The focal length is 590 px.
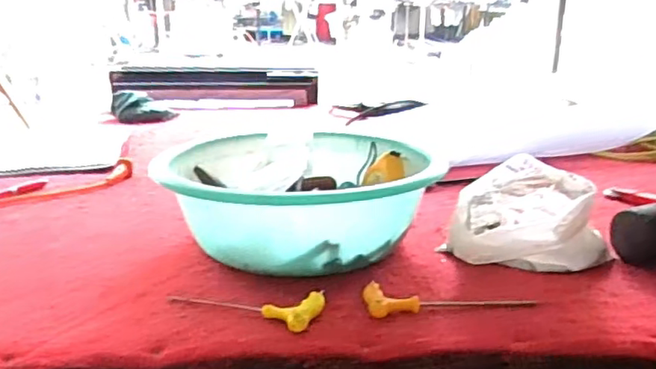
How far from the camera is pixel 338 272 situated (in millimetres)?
582

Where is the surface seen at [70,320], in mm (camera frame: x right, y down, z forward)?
(-225, 119, 515)

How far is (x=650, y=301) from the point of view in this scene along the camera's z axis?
0.530 meters

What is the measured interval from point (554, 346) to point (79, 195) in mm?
661

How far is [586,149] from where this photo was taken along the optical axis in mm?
1078

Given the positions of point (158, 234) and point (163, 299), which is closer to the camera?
point (163, 299)

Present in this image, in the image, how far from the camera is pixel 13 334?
0.497m

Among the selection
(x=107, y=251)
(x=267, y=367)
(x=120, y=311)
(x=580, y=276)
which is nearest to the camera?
(x=267, y=367)

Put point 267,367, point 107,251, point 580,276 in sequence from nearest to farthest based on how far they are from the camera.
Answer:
point 267,367 < point 580,276 < point 107,251

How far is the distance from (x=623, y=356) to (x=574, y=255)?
0.131 metres

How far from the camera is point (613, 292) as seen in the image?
1.813 ft

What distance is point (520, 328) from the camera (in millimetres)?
496

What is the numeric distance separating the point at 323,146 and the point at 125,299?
340mm

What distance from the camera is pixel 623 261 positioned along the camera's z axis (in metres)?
0.611

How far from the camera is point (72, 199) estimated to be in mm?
831

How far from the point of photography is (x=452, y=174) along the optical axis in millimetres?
925

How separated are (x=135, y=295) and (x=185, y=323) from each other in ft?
0.273

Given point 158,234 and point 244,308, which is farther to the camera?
point 158,234

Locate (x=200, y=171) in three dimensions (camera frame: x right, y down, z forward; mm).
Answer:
(-154, -16, 714)

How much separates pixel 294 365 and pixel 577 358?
0.231 m

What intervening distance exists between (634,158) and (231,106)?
3.138ft

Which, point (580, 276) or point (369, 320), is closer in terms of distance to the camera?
point (369, 320)

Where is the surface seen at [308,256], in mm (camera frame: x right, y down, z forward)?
(-18, 68, 557)
